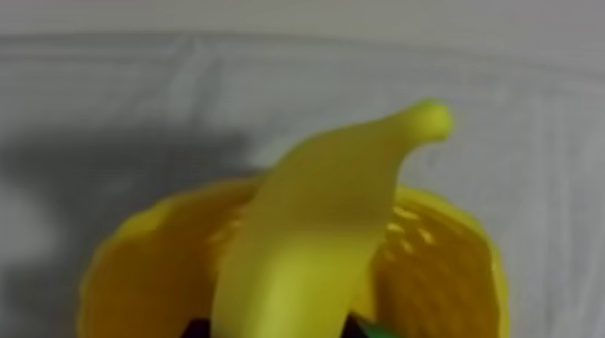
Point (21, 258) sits 32 centimetres from the camera.
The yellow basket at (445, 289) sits 25 centimetres from the camera.
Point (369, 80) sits 37 centimetres from the camera.
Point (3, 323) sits 31 centimetres from the camera.
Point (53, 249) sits 32 centimetres from the camera.
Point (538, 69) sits 38 centimetres from the camera.
